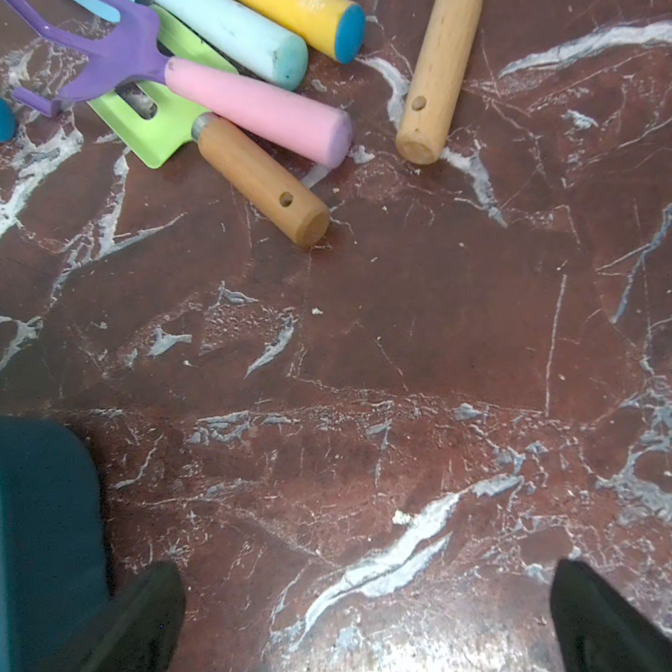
Q: Please say whether the wooden handle at (291,207) lies to the right of the robot's hand.
A: No.
Q: What's the distance to the wooden handle at (291,207) from the camera position?
A: 202 millimetres.
Q: Please report the left/right offset of the pink handle at (295,122) from the gripper.
A: 35 millimetres left.
Q: Tell me the distance between the camera and the pink handle at (295,122).
A: 210 millimetres.
